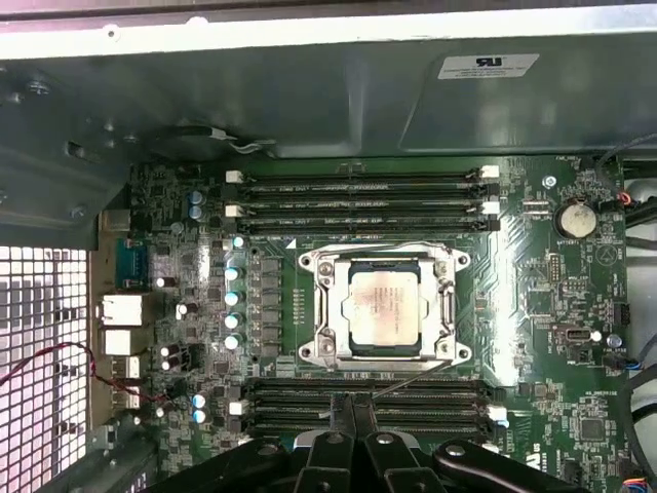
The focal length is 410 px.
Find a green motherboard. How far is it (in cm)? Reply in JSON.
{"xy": [535, 293], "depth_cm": 24.4}
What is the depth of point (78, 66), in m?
0.14
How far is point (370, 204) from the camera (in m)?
0.24
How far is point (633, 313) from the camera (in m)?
0.26
